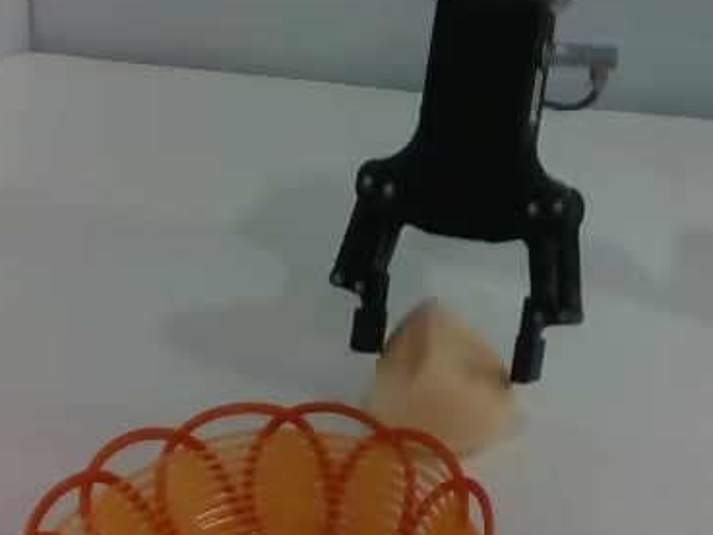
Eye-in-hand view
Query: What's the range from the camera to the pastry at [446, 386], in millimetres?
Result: 429
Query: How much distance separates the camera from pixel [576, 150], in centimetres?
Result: 78.9
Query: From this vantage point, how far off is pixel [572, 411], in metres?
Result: 0.497
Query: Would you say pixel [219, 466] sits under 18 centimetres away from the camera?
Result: no
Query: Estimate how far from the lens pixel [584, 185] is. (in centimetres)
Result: 73.1
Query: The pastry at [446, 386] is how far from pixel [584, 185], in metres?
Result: 0.334
